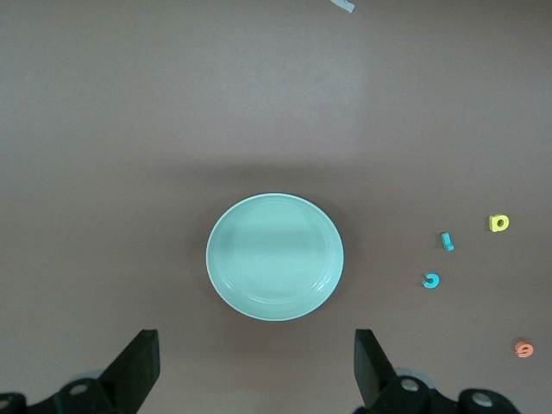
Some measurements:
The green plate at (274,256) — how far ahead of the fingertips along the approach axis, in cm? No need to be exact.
33

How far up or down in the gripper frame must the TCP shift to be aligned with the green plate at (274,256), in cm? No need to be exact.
down by 4

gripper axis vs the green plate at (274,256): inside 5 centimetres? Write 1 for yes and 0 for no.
1

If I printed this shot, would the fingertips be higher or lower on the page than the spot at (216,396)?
higher

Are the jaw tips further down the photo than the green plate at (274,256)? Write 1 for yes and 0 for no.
1

